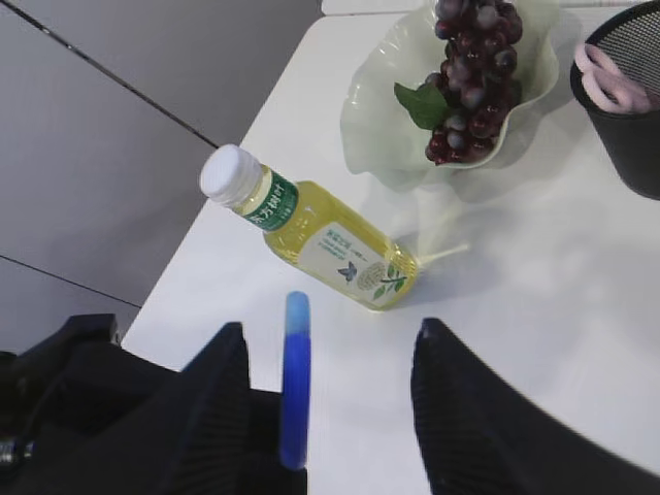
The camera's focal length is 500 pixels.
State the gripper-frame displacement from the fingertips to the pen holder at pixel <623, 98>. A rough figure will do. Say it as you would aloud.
Right: one hundred eighty-two millimetres / up: seventeen millimetres / forward: two hundred six millimetres
